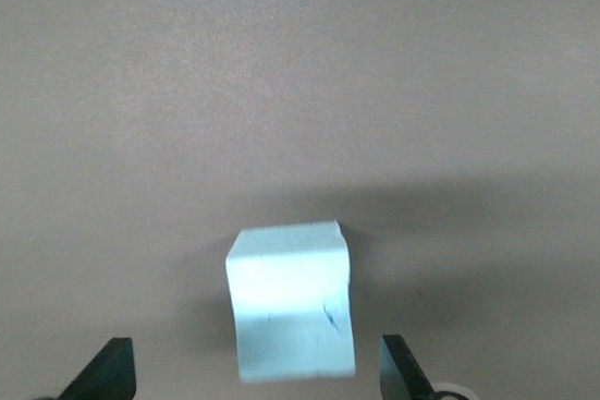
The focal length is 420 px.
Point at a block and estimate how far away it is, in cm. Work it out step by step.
Position in the image: (292, 301)
Endpoints: (232, 305), (349, 298)
Span in the image = √((349 − 232)² + (305 − 298)²) = 117 px
Real span ≈ 5.2 cm
Distance from the camera = focal length × real span ÷ span in the image = 420 × 5.2 ÷ 117 = 18.7 cm
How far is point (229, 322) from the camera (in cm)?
25.4
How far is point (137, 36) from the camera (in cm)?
23.4
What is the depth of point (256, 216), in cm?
24.5
